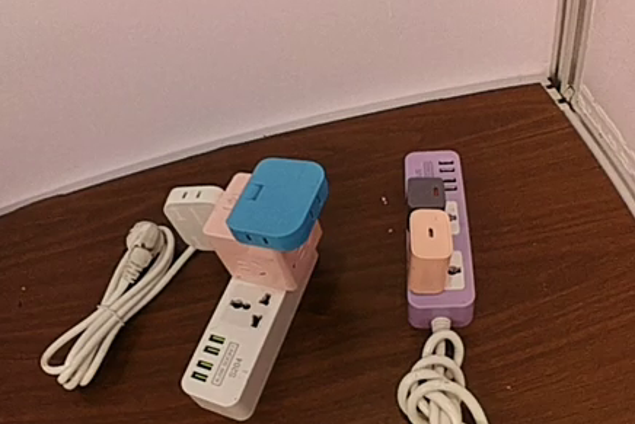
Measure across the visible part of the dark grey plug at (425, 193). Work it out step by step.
True span ≈ 2.8 cm
Opposite edges: (407, 193), (444, 193)
Span in pixels = 444 - 407 = 37 px
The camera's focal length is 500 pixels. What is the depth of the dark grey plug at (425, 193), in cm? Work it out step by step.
Distance from the camera = focal length * true span / span in pixels = 500 * 2.8 / 37 = 37.8 cm
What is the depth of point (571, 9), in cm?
45.6
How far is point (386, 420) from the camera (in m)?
0.33
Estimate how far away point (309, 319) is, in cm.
38.5
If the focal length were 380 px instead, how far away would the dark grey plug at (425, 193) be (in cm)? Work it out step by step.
Distance from the camera = focal length * true span / span in pixels = 380 * 2.8 / 37 = 28.8 cm
